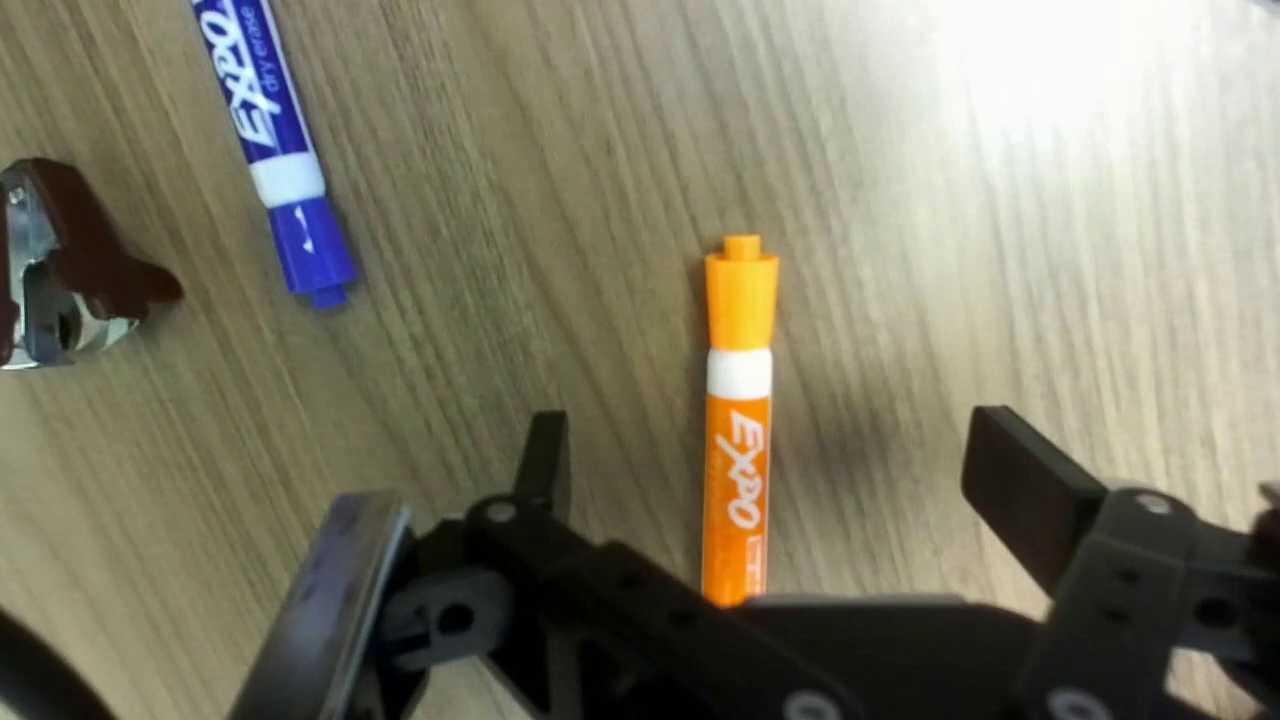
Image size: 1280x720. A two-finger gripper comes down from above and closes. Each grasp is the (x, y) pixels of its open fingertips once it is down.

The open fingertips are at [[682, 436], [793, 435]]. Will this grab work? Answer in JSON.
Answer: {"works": true}

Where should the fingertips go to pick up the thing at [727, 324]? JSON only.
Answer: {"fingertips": [[668, 415], [809, 419]]}

